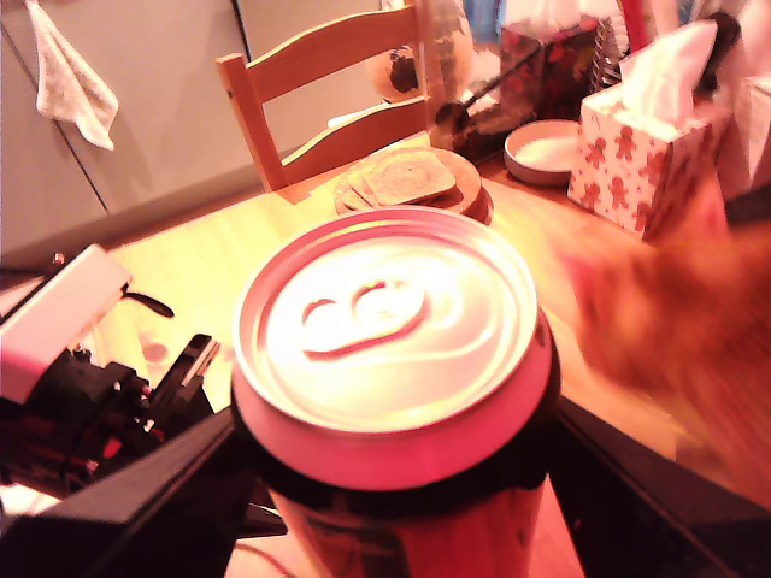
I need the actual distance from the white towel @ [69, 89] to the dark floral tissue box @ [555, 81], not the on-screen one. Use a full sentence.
The Euclidean distance from the white towel @ [69, 89] to the dark floral tissue box @ [555, 81] measures 137.3 cm.
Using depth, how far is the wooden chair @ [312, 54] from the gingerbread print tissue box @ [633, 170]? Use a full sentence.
The real-world distance between the wooden chair @ [312, 54] and the gingerbread print tissue box @ [633, 170] is approximately 43.6 cm.
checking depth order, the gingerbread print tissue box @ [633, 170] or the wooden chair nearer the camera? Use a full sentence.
Weighing the gingerbread print tissue box @ [633, 170] against the wooden chair for camera distance, the nearer is the gingerbread print tissue box.
